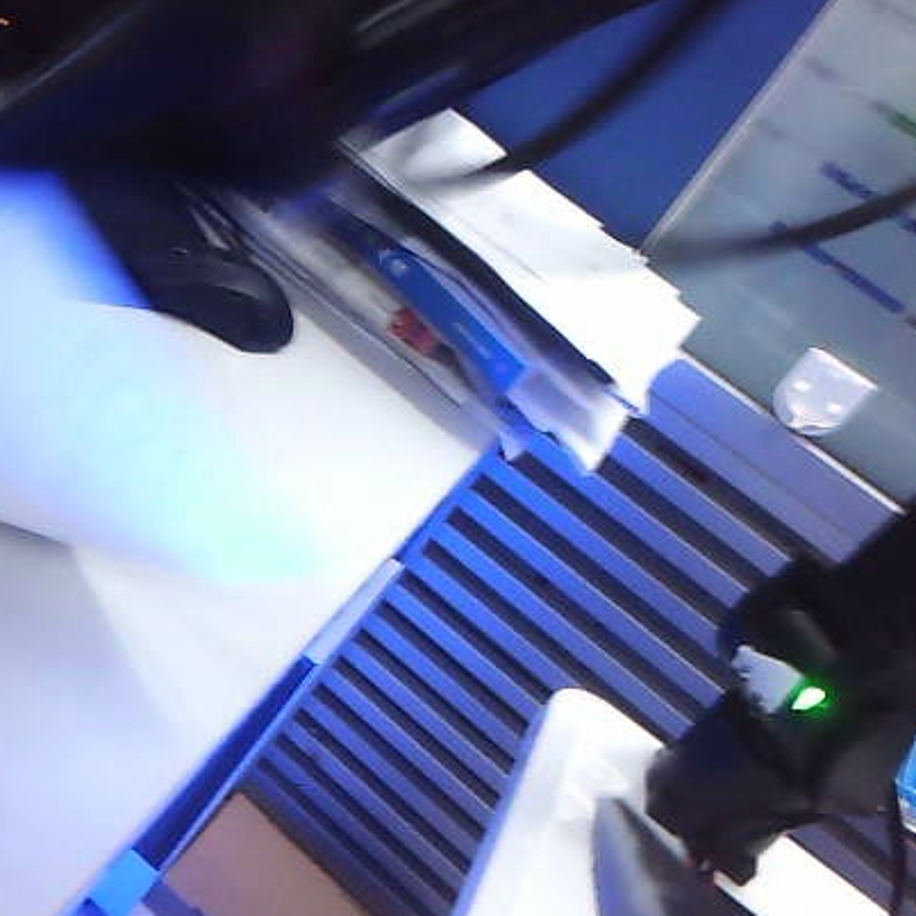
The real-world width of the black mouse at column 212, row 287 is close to 5.4 cm.
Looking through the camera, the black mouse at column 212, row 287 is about 63.1 cm away.
